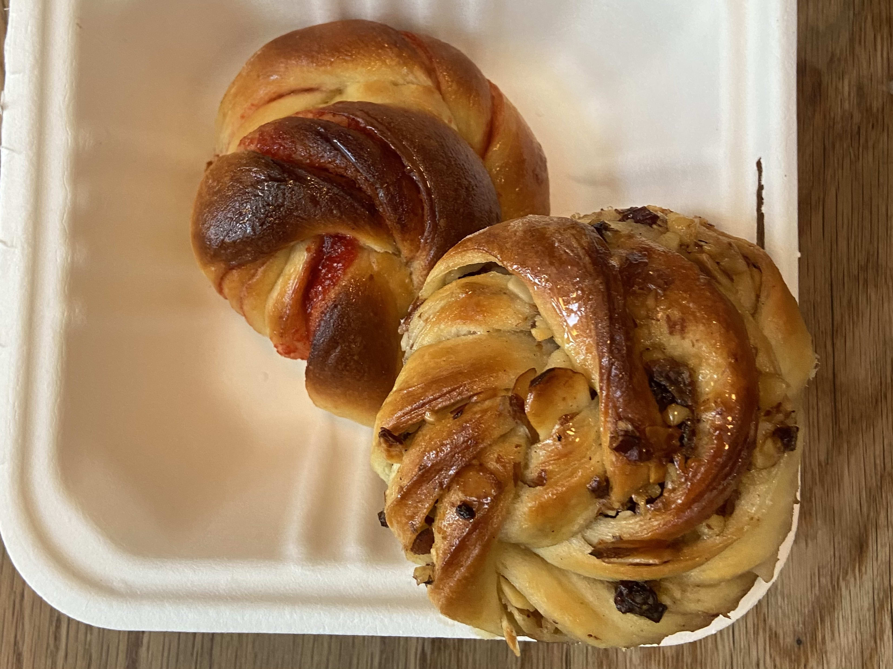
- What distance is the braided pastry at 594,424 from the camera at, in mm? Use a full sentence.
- From the lens, the braided pastry at 594,424 is about 207 millimetres away.
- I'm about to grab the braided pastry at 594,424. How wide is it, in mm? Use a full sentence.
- For the braided pastry at 594,424, the width is 103 millimetres.
